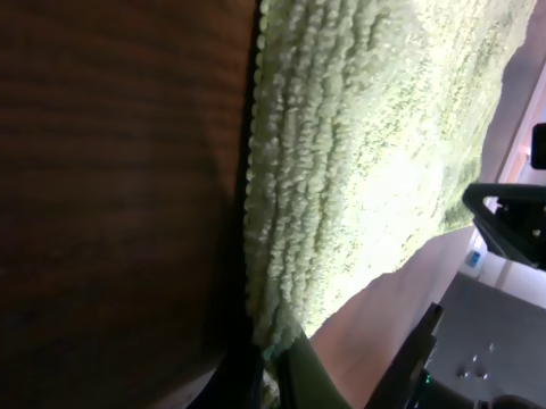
Estimate depth: the spot at pixel (x=391, y=319). Use mm.
=> approximately 314 millimetres
Estimate depth: the spot at pixel (x=72, y=91). Use mm.
=> approximately 43 millimetres
Estimate depth: the spot at pixel (x=451, y=174). Use mm.
=> approximately 243 millimetres
Estimate depth: the spot at pixel (x=366, y=382). Use mm.
=> approximately 329 millimetres
Estimate depth: the spot at pixel (x=229, y=90). Use mm.
=> approximately 64 millimetres
Estimate depth: the spot at pixel (x=327, y=164). Use mm.
=> approximately 81 millimetres
Depth reading at the spot at pixel (x=472, y=217)? Use mm.
=> approximately 313 millimetres
